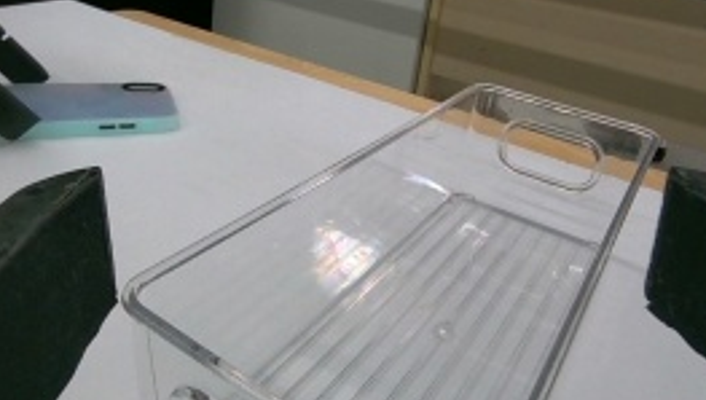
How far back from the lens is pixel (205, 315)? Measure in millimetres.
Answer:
181 millimetres
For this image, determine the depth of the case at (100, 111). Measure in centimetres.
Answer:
39.0 centimetres
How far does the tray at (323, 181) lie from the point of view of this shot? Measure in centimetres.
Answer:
21.2 centimetres
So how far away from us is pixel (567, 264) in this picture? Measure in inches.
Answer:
12.3 inches
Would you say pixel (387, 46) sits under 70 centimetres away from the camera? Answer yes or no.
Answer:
no
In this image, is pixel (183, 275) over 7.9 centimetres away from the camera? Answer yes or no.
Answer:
yes
